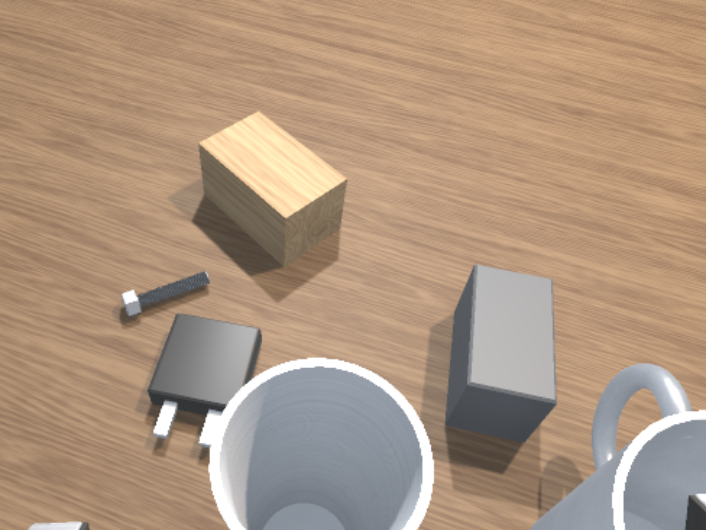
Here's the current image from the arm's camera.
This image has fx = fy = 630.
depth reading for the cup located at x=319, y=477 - 25.8 cm.
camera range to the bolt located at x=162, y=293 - 33.3 cm.
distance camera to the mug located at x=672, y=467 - 25.5 cm.
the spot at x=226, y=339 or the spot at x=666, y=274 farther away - The spot at x=666, y=274.
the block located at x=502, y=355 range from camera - 29.0 cm.
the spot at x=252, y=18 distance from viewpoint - 52.0 cm.
